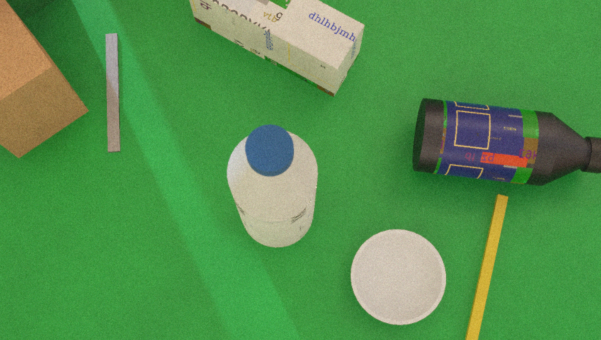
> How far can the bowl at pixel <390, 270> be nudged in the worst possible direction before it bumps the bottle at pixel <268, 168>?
4.5cm
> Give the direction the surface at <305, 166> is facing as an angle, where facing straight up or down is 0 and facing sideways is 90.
65 deg
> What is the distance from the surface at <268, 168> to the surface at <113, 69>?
27.9cm
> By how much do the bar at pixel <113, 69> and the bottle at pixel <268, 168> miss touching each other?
11.6cm
